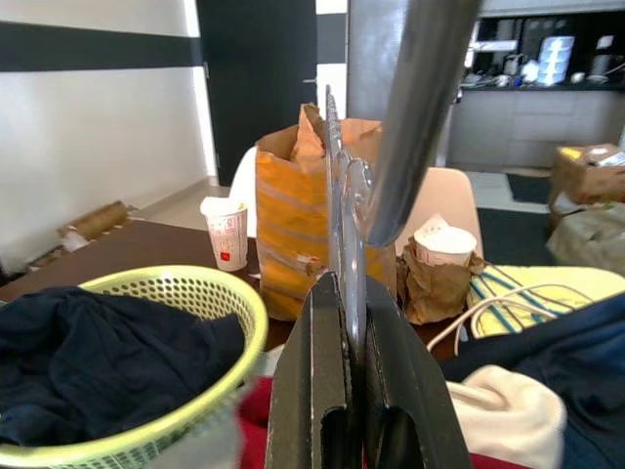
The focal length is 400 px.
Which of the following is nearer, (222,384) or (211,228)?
(222,384)

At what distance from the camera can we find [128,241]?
0.850m

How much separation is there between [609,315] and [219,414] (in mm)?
367

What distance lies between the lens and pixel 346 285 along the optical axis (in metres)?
0.082

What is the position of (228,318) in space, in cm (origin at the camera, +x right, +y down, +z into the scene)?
(-10.2, 11.2, 48.8)

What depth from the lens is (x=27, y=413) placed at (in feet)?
1.105

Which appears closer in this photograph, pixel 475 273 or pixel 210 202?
pixel 475 273

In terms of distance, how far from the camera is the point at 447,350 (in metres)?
0.509

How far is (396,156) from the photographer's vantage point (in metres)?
0.060

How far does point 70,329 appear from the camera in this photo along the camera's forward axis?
0.445 metres

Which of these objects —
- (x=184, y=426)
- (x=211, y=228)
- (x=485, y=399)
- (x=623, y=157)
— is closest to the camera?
(x=485, y=399)

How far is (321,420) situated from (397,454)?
0.047ft

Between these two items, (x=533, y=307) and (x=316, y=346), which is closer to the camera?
(x=316, y=346)

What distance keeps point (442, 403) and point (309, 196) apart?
369 millimetres

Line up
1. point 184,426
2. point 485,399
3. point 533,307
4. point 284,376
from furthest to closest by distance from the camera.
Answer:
1. point 533,307
2. point 184,426
3. point 485,399
4. point 284,376

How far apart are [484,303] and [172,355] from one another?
40.7 centimetres

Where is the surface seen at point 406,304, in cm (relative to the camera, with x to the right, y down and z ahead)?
(13.5, 11.0, 56.3)

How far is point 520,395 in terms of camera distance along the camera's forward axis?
26.8cm

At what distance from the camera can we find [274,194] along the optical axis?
17.12 inches

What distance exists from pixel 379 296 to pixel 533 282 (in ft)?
1.948

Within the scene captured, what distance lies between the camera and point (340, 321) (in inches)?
3.11

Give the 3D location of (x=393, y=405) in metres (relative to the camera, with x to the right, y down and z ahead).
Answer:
(0.013, 0.028, 0.063)
